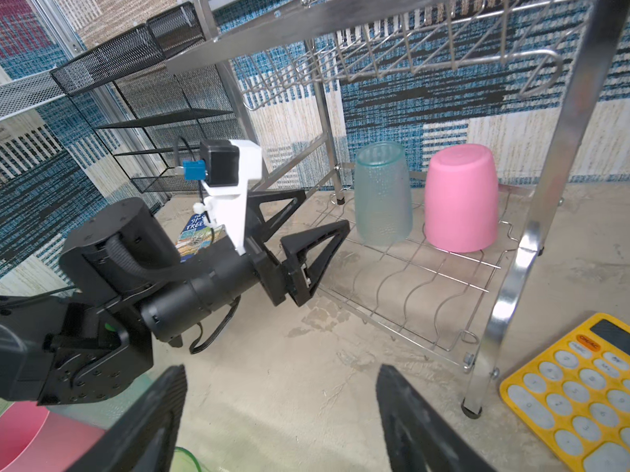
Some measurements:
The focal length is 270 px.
Looking at the image, is the yellow calculator near (586, 392) situated on the gripper's left or right? right
Distance the end effector must still advance to come level with the yellow calculator near (586, 392)? Give it in inches. Leave out the unit. 3.4
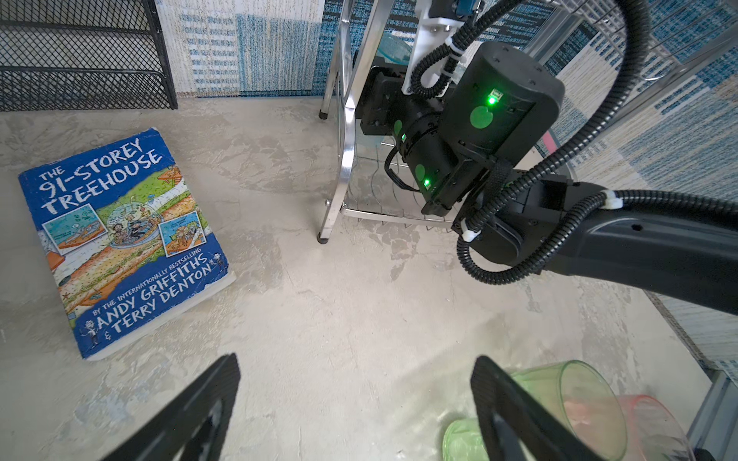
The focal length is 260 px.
Looking at the image, is the book near (119, 239) situated on the gripper's left or right? left
Distance the end effector must still advance to come level with the book near (119, 239)? Give it in inches. Leave out the unit. 6.5
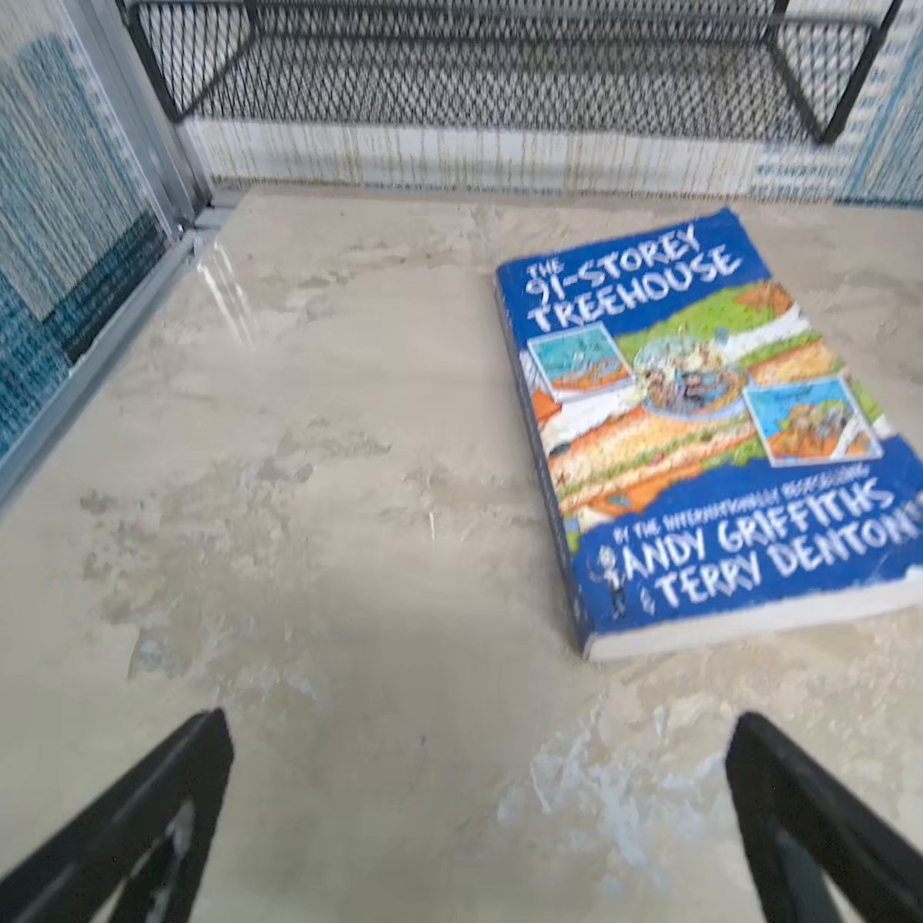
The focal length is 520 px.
Looking at the image, is the blue book near (709, 431) situated on the gripper's left or right? right
Distance the end effector must still advance to come level with the blue book near (709, 431)? Give it in inches. Leave out the unit. 4.8
